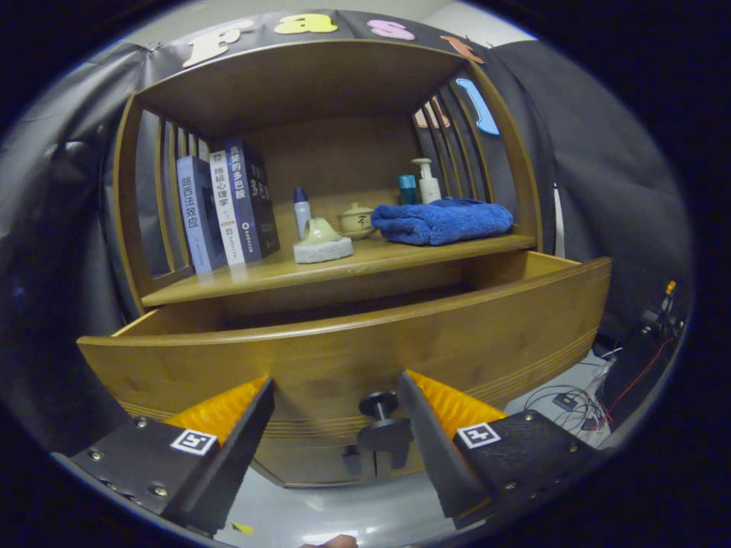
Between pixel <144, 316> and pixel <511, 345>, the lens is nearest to pixel <511, 345>.
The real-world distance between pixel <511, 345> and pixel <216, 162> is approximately 53.4 centimetres.
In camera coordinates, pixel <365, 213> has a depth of 48.3 centimetres.
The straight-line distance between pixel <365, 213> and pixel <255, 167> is 25.9 centimetres.
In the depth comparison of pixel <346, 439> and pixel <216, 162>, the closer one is pixel <346, 439>.
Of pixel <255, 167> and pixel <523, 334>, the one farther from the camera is pixel <255, 167>.
